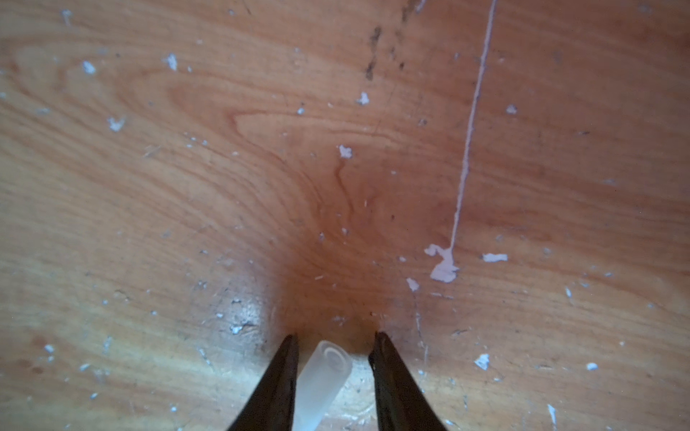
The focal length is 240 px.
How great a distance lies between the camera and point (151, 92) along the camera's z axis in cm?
8.2

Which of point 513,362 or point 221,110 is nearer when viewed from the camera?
point 221,110

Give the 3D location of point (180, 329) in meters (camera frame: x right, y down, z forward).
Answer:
(-0.061, 0.044, 0.095)

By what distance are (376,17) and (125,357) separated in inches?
5.99

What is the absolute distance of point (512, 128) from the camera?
0.090 m

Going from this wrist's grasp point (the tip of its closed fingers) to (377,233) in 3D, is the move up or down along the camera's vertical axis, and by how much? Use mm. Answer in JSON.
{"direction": "up", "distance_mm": 41}

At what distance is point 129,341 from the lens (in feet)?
0.311

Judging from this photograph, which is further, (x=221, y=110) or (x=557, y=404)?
(x=557, y=404)

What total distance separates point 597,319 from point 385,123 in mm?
120

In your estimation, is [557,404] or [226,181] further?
[557,404]

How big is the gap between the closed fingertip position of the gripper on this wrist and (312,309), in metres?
0.015

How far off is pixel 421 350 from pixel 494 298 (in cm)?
3.7

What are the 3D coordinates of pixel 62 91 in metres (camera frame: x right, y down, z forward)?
(-0.092, -0.037, 0.081)

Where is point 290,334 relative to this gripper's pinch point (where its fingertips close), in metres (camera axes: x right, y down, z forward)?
(-0.018, -0.003, 0.003)

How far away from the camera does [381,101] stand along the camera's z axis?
86 millimetres

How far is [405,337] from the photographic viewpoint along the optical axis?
0.100 metres

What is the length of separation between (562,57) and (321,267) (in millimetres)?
114

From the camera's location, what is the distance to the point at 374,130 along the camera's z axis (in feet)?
0.288

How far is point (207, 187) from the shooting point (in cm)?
8.8

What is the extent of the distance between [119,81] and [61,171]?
0.037 m

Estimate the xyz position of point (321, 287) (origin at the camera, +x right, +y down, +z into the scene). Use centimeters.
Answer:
(-0.6, 2.9, 9.5)

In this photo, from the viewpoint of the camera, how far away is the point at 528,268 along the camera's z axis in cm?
9.9

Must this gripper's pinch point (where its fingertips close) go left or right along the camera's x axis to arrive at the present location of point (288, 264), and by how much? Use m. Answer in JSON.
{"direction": "left", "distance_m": 0.018}

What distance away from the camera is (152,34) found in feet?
0.261

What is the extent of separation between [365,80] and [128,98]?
0.081 metres
